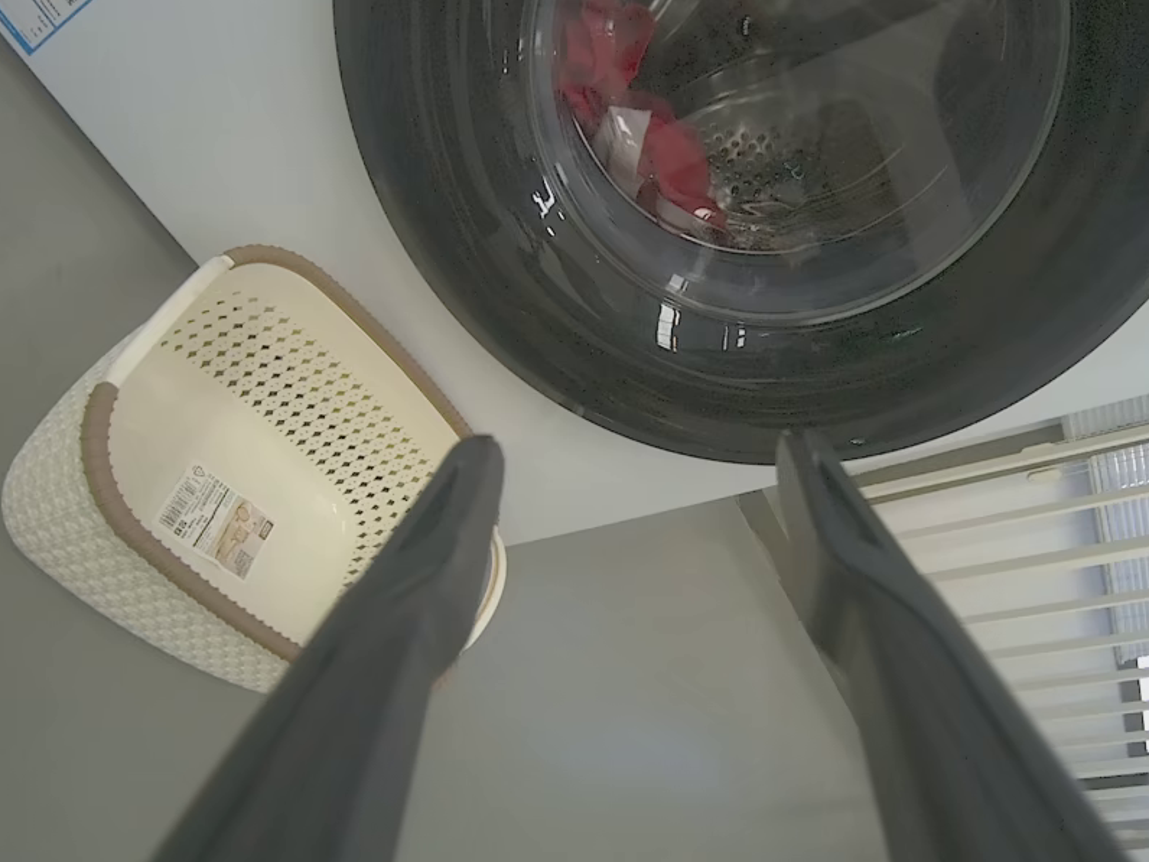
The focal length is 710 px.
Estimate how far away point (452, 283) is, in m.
0.444
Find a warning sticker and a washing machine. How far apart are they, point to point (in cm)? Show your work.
Warning sticker: pixel (215, 523), depth ≈ 49.4 cm
Washing machine: pixel (897, 140), depth ≈ 45.4 cm
Difference across the image ≈ 53.0 cm
Depth difference = 49.4 - 45.4 = 4.0 cm
Distance = sqrt(difference across the image^2 + depth difference^2) = sqrt(53.0^2 + 4.0^2) = 53.2 cm
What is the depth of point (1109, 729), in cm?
182.6
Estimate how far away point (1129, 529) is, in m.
1.474
